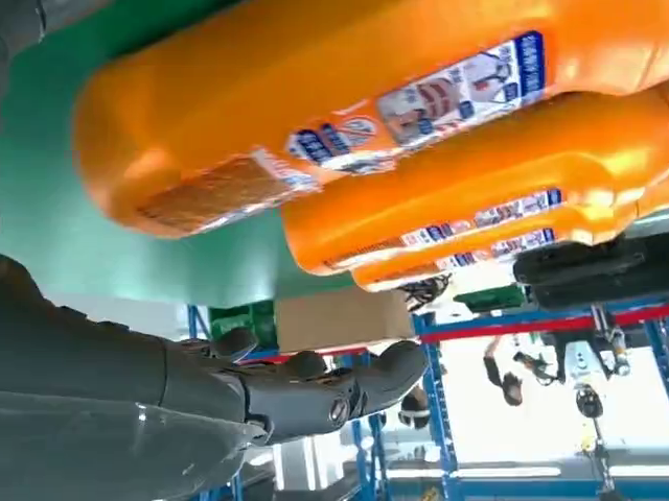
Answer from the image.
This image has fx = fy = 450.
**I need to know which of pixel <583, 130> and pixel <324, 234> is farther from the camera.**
Pixel <324, 234>.

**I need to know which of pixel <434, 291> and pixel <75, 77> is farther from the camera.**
Pixel <434, 291>.

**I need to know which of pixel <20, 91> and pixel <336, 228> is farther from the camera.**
Pixel <336, 228>.

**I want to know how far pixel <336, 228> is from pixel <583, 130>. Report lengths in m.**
0.16 meters.

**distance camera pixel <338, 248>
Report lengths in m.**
0.32 meters.

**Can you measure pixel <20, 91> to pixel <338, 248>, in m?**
0.21 meters.

